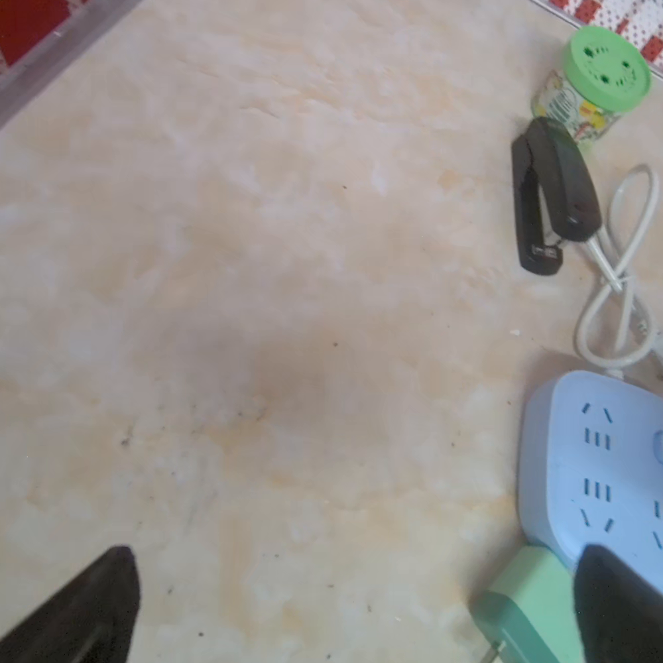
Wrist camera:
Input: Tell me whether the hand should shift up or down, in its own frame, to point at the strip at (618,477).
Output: down
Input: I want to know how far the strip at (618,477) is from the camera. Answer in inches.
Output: 9.3 inches
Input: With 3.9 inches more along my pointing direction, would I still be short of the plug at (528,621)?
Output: no
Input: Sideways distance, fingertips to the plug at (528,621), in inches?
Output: 3.2 inches to the right
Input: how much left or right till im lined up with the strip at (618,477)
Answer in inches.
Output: 5.5 inches to the right
